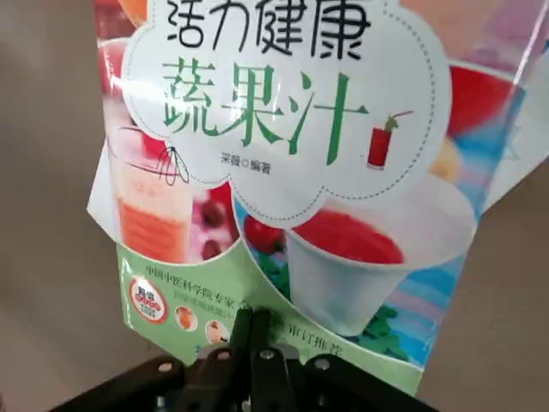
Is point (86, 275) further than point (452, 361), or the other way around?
point (86, 275)

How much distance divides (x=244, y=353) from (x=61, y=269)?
303 millimetres

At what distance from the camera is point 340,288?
12.8 centimetres

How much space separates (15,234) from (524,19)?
1.494 ft

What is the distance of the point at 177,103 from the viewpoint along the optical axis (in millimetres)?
134

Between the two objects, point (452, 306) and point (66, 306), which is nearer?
point (452, 306)

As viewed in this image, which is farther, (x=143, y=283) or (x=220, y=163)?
(x=143, y=283)

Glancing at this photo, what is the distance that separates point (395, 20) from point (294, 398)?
0.347 feet

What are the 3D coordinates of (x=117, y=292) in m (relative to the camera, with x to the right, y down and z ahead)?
(-0.142, 0.076, 0.296)

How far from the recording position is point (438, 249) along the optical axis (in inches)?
4.29

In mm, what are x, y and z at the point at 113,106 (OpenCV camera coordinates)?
(-73, -46, 149)

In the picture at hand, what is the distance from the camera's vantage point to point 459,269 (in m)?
0.11

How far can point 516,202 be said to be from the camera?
140mm

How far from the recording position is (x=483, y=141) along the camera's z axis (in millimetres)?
95

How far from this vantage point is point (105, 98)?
0.490ft

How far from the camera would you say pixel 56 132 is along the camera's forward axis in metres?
0.28

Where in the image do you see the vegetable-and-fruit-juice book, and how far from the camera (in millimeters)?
(248, 184), 131 millimeters

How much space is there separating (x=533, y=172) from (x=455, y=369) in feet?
0.35
